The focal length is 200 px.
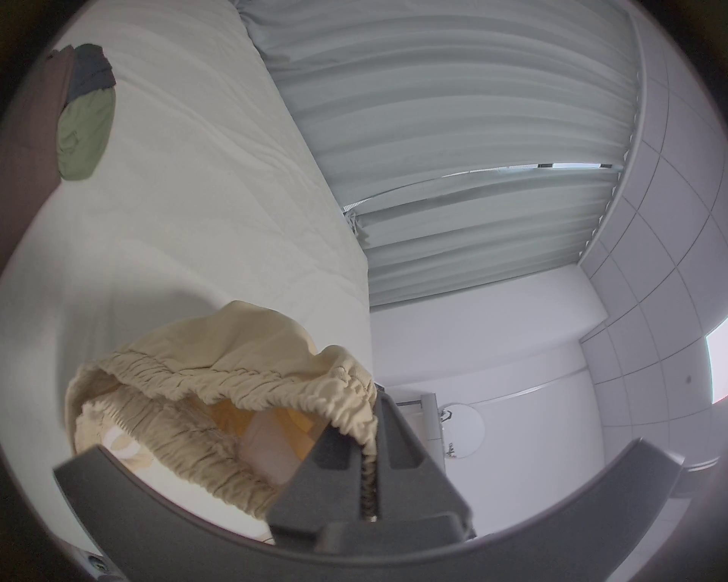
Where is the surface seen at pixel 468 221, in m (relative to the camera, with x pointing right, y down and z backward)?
(0.789, -0.520, -1.321)

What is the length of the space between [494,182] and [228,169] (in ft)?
4.74

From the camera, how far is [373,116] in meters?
0.80

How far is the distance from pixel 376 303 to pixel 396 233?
935 mm

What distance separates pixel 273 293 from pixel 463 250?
64.09 inches

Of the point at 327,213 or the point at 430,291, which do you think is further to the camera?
the point at 430,291

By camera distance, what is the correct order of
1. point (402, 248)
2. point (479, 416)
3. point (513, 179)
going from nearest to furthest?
point (513, 179) < point (402, 248) < point (479, 416)

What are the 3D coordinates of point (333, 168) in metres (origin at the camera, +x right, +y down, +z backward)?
(-0.183, -0.738, -1.058)

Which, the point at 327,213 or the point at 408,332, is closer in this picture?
the point at 327,213

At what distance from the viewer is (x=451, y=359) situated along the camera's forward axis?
1.99 meters

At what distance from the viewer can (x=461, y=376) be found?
84.07 inches

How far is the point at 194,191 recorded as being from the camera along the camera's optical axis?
279 millimetres

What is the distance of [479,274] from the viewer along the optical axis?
6.027ft

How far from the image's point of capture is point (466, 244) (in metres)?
1.54

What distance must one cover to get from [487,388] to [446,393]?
1.706ft

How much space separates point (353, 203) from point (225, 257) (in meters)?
1.08

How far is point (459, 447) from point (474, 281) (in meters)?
2.00

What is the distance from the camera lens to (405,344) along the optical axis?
216.2 centimetres

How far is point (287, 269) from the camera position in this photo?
55.2 cm

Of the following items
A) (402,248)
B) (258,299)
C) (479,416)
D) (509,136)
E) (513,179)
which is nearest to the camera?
(258,299)

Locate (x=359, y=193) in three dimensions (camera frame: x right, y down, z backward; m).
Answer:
(-0.026, -0.635, -1.198)

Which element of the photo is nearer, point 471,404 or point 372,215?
point 372,215

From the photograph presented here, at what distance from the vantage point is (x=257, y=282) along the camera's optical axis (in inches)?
16.78
